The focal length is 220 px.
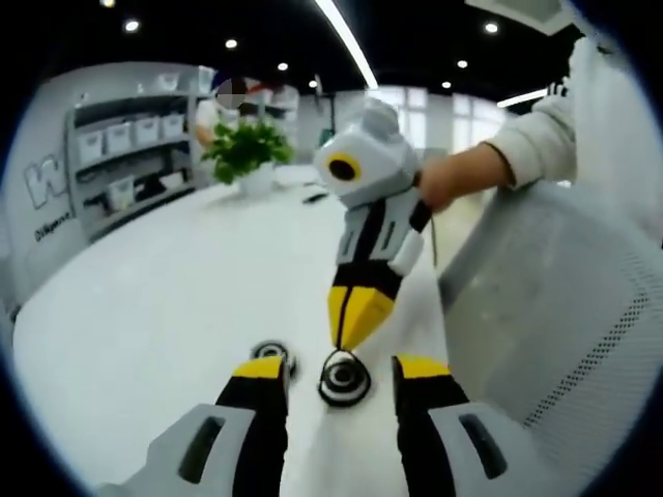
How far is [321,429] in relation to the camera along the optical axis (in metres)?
0.128

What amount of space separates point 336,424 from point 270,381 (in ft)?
0.316

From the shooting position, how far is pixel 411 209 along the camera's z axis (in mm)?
153

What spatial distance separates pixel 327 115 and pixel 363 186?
5121mm

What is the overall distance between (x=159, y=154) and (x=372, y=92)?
4.434 m

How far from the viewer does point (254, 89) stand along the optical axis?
115.11 inches

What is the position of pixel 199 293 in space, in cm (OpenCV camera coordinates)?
(-20.0, 5.7, 27.4)

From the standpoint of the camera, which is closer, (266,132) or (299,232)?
(299,232)

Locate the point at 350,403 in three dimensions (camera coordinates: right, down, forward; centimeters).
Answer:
(1.1, 11.2, 13.9)

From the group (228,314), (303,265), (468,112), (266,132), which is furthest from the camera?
(468,112)

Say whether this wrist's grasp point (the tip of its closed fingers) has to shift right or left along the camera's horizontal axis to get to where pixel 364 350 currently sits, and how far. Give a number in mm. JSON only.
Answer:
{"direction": "right", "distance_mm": 23}

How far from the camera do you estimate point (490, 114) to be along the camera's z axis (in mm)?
3345

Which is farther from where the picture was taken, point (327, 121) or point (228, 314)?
point (327, 121)

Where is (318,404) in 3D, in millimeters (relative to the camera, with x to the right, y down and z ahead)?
(-14, 121, 148)

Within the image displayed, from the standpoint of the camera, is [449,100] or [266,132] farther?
[449,100]

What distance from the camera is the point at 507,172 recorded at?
18.6 centimetres

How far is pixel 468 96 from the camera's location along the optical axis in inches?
131.57

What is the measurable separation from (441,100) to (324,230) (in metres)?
5.219

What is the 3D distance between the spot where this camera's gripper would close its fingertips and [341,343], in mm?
34

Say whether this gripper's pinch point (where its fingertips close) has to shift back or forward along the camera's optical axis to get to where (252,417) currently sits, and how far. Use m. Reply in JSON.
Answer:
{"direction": "back", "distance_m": 0.061}

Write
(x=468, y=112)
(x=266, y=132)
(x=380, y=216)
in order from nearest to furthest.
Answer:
(x=380, y=216)
(x=266, y=132)
(x=468, y=112)

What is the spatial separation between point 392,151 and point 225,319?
248 mm

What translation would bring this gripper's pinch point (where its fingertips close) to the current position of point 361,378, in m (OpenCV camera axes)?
(0.016, 0.039, 0.038)

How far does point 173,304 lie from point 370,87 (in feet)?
17.767

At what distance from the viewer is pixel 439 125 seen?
3.904m

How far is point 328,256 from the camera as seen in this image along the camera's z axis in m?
0.366

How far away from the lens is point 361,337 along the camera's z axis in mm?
145
